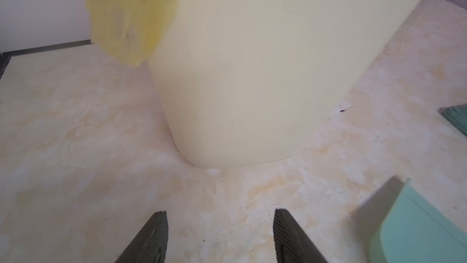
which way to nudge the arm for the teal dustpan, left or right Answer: Right
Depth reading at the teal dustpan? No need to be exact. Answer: Around 0.21 m
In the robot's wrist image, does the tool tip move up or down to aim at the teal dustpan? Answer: Down
